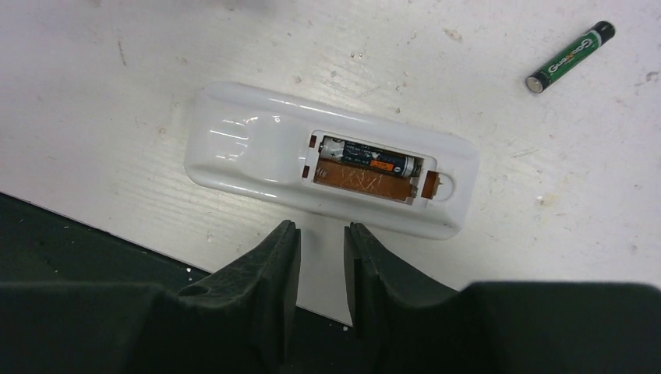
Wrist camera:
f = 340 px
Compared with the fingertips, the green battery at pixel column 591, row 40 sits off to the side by 13 centimeters right.
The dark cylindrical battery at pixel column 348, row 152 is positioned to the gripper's right.
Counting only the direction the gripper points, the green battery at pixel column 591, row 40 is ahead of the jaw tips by 7 centimeters.
